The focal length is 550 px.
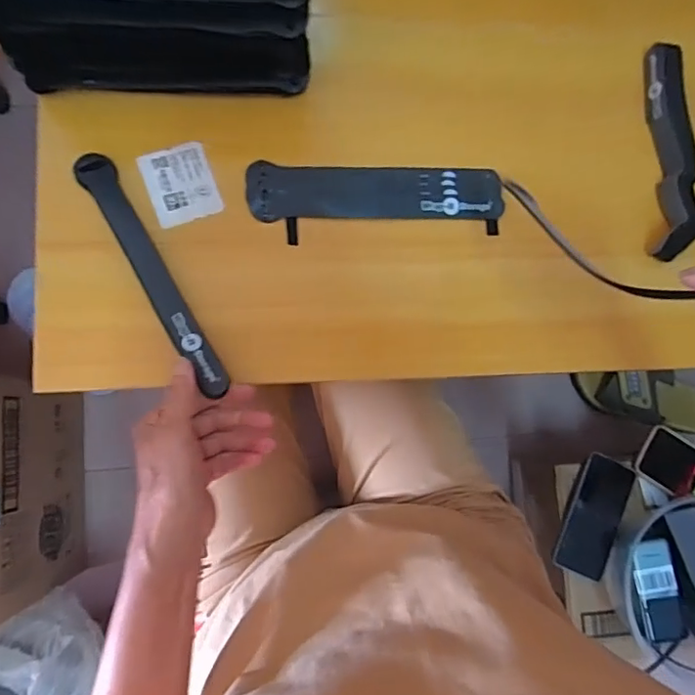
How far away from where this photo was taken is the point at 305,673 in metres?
0.29

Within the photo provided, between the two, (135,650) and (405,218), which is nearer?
(135,650)

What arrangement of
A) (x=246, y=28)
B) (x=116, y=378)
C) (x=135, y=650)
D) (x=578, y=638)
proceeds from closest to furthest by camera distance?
(x=578, y=638), (x=135, y=650), (x=246, y=28), (x=116, y=378)

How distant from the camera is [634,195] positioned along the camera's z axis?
0.50m

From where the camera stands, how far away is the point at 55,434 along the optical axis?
2.553ft

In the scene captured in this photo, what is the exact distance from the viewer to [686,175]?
1.470 feet

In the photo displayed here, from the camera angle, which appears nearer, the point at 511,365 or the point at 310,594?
the point at 310,594

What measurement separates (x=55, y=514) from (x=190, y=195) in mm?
535

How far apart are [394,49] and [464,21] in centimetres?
8.5

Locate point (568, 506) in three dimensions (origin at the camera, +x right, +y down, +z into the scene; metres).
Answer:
(0.307, 0.222, 0.744)

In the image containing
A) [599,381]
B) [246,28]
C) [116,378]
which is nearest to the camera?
[246,28]

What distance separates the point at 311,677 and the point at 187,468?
0.450 feet

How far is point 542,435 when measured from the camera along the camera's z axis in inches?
39.18

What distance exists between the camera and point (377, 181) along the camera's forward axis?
17.00 inches

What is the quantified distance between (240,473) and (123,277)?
0.629 ft

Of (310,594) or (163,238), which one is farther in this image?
(163,238)

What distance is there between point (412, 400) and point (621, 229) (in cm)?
24.5

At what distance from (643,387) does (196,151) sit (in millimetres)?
794

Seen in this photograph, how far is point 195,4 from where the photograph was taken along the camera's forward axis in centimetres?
34.7

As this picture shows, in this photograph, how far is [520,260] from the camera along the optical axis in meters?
0.45

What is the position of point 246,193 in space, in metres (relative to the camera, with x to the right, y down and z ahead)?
(-0.077, -0.118, 0.427)

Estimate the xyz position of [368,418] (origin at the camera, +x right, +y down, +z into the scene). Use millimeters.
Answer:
(19, 65, 492)

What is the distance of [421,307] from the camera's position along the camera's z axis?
453 millimetres
